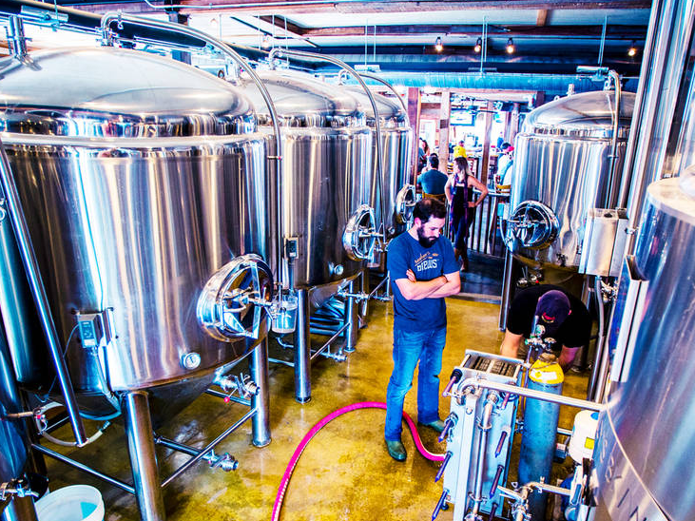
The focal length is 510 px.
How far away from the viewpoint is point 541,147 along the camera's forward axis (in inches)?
180

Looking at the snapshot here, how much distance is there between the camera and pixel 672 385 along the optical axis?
101 centimetres

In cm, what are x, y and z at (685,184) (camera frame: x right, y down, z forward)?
(85, -19, 127)

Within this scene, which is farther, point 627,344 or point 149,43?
point 149,43

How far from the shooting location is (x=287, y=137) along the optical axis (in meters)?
3.75

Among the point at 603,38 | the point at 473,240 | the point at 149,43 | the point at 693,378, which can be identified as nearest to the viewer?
the point at 693,378

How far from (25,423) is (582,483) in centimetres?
203

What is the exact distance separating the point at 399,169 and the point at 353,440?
322 cm

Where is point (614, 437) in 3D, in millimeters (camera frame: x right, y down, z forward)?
(692, 459, 1262)

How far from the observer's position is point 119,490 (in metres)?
3.50

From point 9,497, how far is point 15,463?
0.11 m

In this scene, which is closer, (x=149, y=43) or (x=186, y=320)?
(x=186, y=320)

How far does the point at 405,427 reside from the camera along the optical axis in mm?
4039

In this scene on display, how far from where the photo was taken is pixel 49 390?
2478mm

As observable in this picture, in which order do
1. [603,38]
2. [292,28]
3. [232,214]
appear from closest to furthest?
1. [232,214]
2. [603,38]
3. [292,28]

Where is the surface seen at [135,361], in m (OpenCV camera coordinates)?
(-0.98, 0.48, 2.40)

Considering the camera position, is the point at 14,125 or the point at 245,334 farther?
the point at 245,334

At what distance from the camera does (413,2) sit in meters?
4.81

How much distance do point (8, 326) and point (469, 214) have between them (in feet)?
25.0

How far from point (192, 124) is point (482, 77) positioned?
31.7ft

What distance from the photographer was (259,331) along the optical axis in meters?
3.11

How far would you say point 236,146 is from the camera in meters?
2.61

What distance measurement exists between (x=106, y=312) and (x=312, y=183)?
6.48 ft
